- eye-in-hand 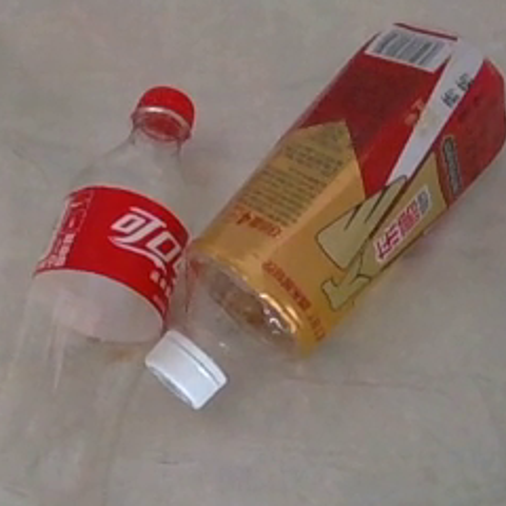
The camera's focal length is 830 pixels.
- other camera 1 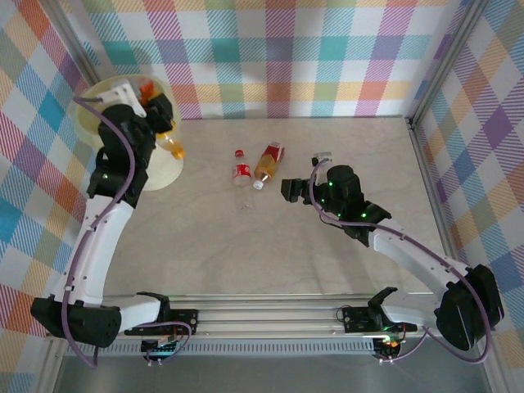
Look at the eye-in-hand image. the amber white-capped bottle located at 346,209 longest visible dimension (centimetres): 18.2
